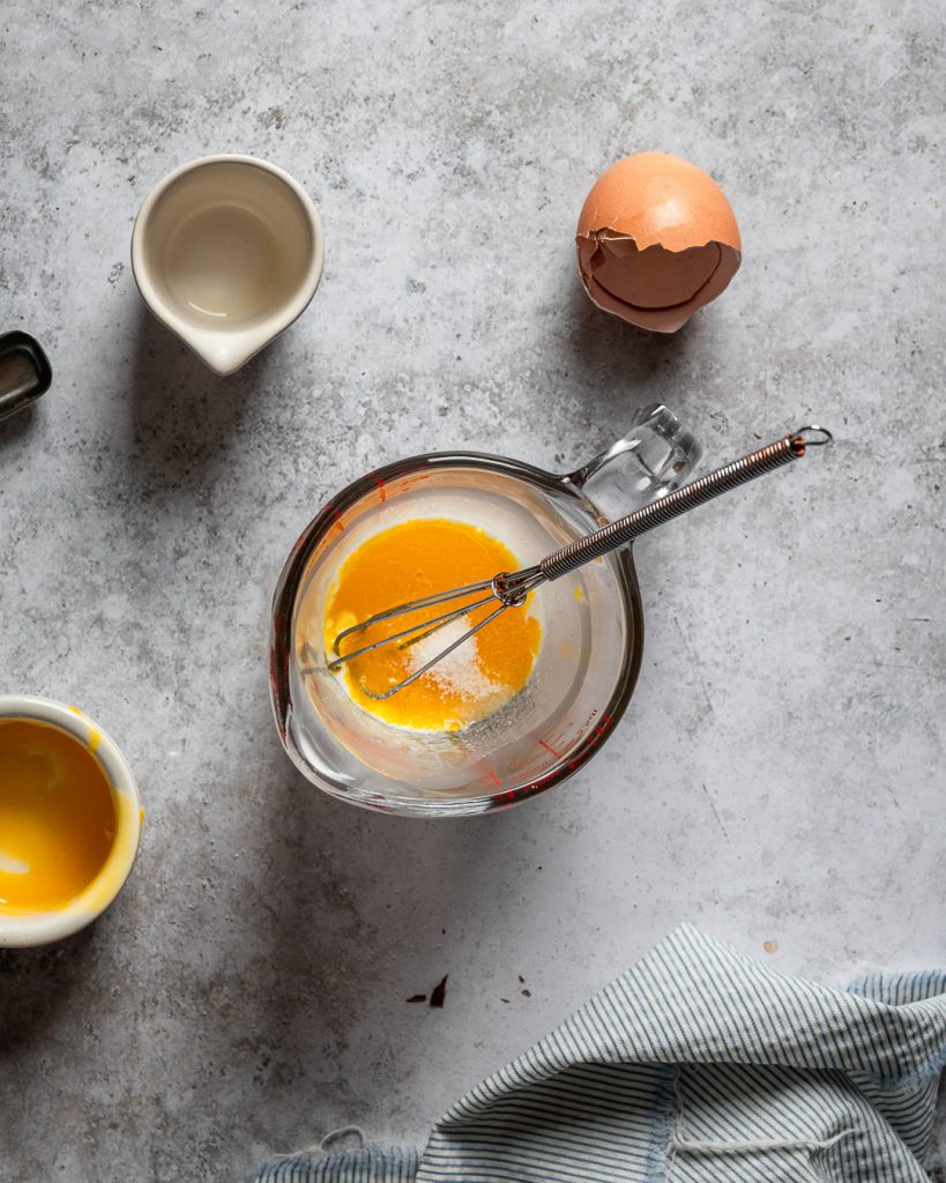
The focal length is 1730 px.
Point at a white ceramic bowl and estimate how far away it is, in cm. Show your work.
Position in the image: (226, 254)
Opposite edges: (221, 373), (231, 155)
Apparent size = √((231 − 221)² + (373 − 155)²) = 218 px
True size ≈ 7.2 cm
Distance = focal length × true size ÷ apparent size = 1730 × 7.2 ÷ 218 = 57.1 cm
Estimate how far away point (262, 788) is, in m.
0.590
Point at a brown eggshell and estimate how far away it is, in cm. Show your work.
Position in the image: (655, 242)
Opposite edges: (653, 151), (657, 332)
Apparent size = √((657 − 653)² + (332 − 151)²) = 181 px
True size ≈ 5.8 cm
Distance = focal length × true size ÷ apparent size = 1730 × 5.8 ÷ 181 = 55.4 cm
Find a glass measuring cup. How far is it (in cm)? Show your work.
Position in the image: (560, 605)
Opposite edges: (315, 783), (682, 429)
Apparent size = √((682 − 315)² + (783 − 429)²) = 510 px
True size ≈ 16.2 cm
Distance = focal length × true size ÷ apparent size = 1730 × 16.2 ÷ 510 = 55.0 cm
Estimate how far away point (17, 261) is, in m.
0.588
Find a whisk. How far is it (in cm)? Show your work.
Position in the image: (565, 558)
Opposite edges: (332, 669), (828, 431)
Apparent size = √((828 − 332)² + (669 − 431)²) = 550 px
True size ≈ 14.7 cm
Distance = focal length × true size ÷ apparent size = 1730 × 14.7 ÷ 550 = 46.2 cm
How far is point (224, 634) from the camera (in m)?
0.587
